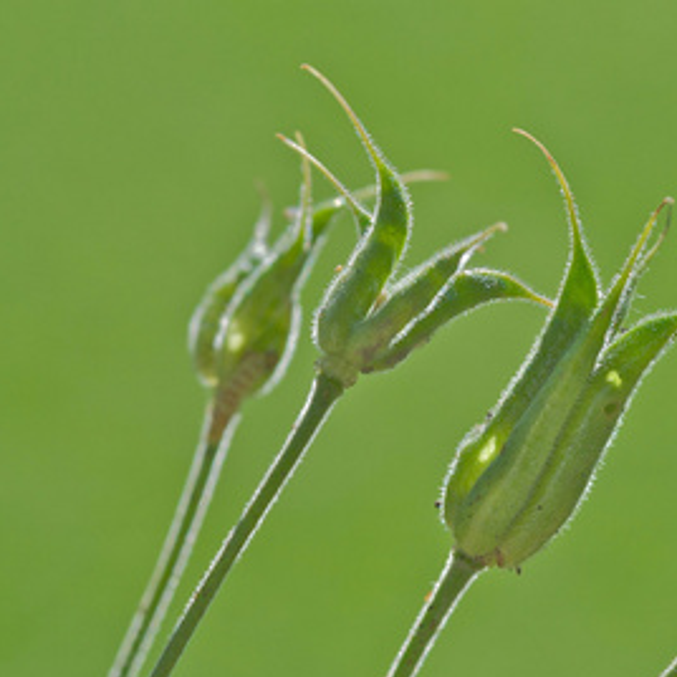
Q: If I'm looking through this camera, how far away is the green seed pod @ <559, 407>?
A: 0.178 m
Q: I'd like to know the distance between the green stem @ <233, 549> and the green seed pod @ <559, 407>.
A: 0.026 m
Q: Quick one: depth of the green stem @ <233, 549>?
A: 0.185 m
